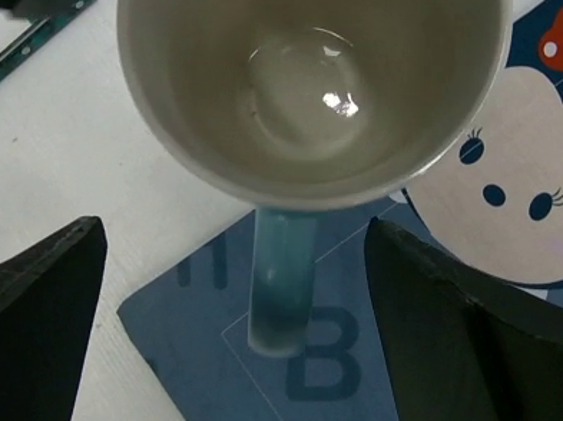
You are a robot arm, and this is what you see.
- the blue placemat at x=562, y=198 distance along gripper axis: 127 mm.
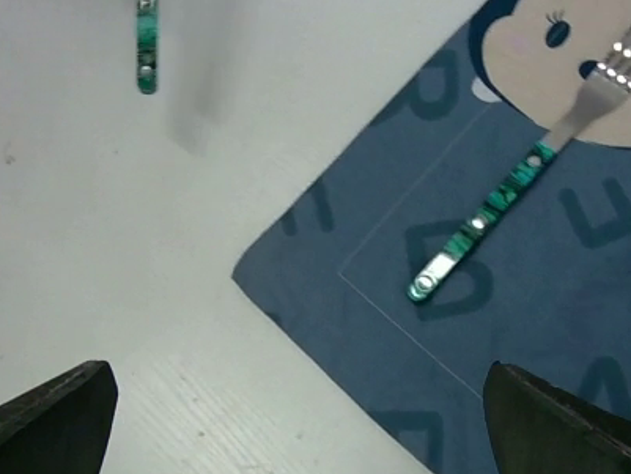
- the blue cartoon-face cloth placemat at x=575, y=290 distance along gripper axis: 137 mm.
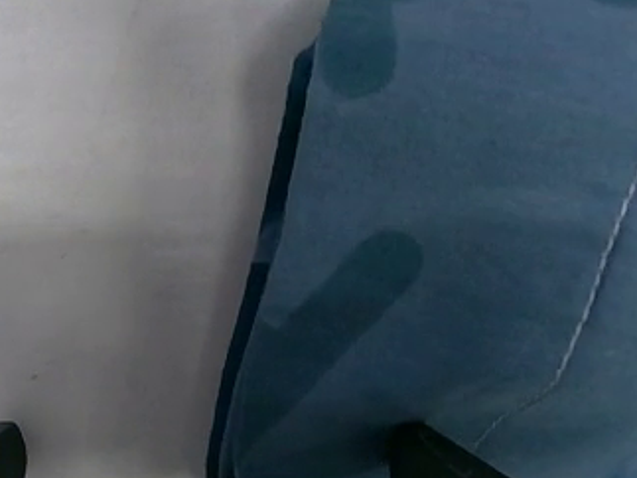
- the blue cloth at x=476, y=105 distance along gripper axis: 23 mm.
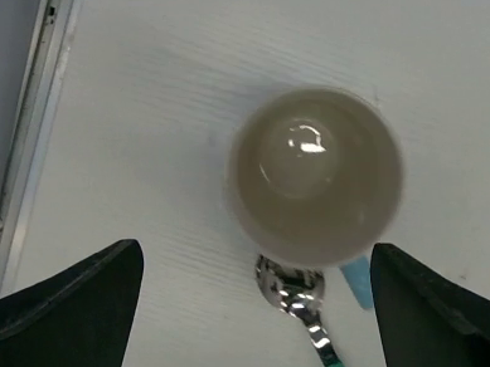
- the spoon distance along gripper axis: 71 mm.
